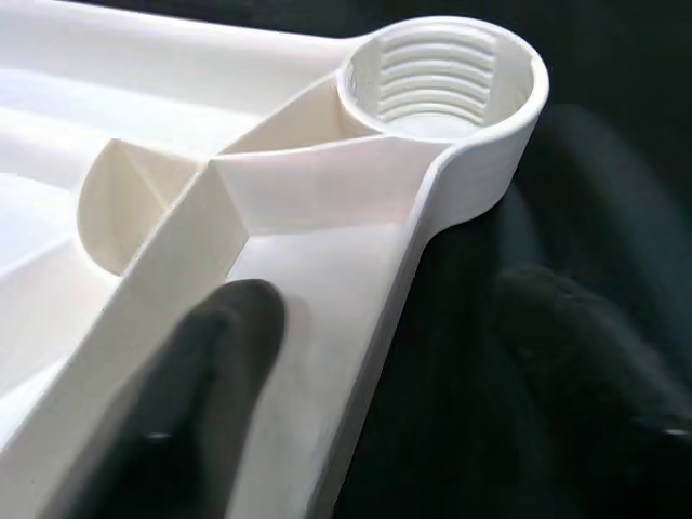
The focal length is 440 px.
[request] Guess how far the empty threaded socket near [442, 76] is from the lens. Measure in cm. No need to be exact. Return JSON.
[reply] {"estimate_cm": 17}
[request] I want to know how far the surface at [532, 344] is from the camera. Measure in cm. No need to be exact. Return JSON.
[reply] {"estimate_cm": 8}
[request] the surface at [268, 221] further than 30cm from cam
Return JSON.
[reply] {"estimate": false}
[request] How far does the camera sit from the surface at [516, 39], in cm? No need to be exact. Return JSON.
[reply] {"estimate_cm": 15}
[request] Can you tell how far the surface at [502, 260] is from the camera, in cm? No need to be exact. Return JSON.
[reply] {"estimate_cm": 14}
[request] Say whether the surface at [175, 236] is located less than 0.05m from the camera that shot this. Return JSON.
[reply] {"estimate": false}
